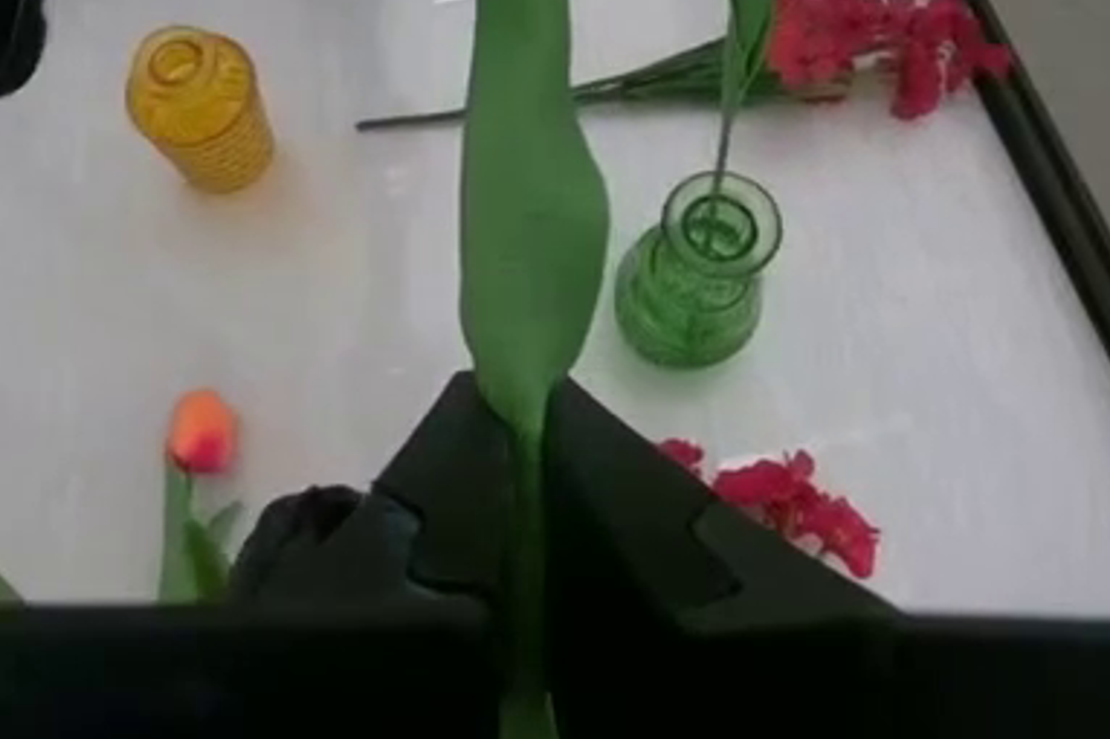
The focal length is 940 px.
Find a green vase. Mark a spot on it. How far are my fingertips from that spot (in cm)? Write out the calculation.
Where the fingertips would meet: at (524, 404), depth ≈ 10.9 cm
Green vase: at (691, 273), depth ≈ 41.4 cm
Forward = object depth - fingertip depth = 41.4 - 10.9 = 30.5 cm
Right of the fingertips ≈ 10.4 cm
Down from the fingertips ≈ -0.6 cm
Distance = sqrt(forward^2 + right^2 + down^2) = sqrt(30.5^2 + 10.4^2 + (-0.6)^2) = 32.2 cm
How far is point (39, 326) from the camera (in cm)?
54.5
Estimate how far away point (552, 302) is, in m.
0.088
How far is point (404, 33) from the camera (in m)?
0.604
